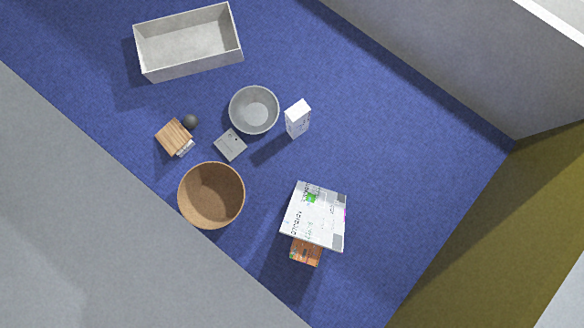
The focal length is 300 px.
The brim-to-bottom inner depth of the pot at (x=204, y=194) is 8.7 cm.
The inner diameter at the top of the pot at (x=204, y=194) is 15.4 cm.
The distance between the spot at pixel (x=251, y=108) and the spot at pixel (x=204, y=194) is 26.3 cm.
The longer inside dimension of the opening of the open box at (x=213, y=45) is 25.7 cm.
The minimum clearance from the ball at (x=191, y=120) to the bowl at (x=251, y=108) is 8.9 cm.
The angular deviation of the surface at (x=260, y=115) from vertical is 90°.
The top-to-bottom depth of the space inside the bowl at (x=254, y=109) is 3.9 cm.
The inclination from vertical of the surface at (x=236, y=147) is 89°.
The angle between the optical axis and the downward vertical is 9°.
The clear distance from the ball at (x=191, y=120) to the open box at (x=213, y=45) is 12.1 cm.
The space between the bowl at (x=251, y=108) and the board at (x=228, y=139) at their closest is 1.9 cm.
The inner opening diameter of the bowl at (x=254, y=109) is 12.6 cm.
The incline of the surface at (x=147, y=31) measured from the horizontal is 90°.
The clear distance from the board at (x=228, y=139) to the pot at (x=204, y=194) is 2.9 cm.
